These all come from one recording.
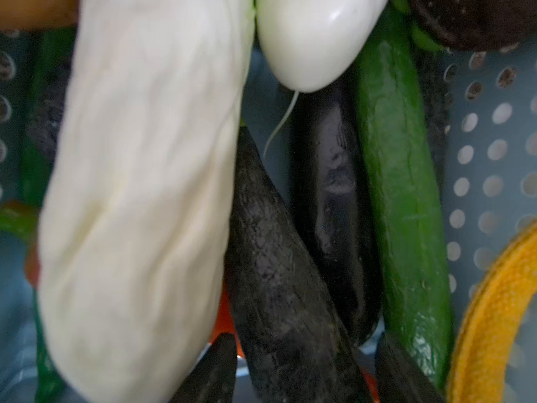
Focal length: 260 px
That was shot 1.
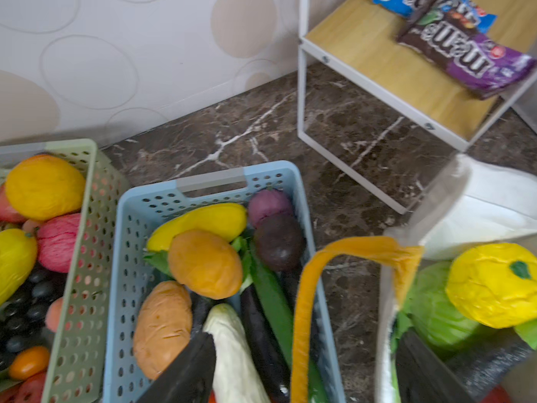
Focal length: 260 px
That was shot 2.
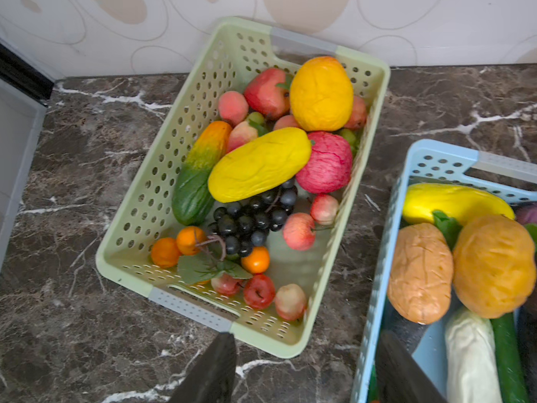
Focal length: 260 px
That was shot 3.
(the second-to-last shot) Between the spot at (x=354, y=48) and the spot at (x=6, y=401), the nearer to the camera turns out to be the spot at (x=354, y=48).
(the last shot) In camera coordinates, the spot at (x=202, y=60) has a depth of 12 inches.
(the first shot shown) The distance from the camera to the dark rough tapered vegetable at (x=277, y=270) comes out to 3 inches.
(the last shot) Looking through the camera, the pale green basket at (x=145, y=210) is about 12 inches away.
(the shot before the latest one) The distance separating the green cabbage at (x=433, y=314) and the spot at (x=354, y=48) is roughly 11 inches.
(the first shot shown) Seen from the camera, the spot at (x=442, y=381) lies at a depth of 4 inches.
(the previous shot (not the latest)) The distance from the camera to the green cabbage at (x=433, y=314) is 9 inches.
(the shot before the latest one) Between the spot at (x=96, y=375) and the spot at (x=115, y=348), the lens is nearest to the spot at (x=115, y=348).
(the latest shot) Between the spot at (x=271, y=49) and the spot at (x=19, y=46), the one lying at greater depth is the spot at (x=19, y=46).
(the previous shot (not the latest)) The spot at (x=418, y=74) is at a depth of 10 inches.
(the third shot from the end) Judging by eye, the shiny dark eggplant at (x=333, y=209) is 4 inches from the camera.
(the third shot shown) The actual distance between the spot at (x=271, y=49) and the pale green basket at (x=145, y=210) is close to 9 inches.
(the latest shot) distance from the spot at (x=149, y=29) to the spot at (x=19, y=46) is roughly 8 inches
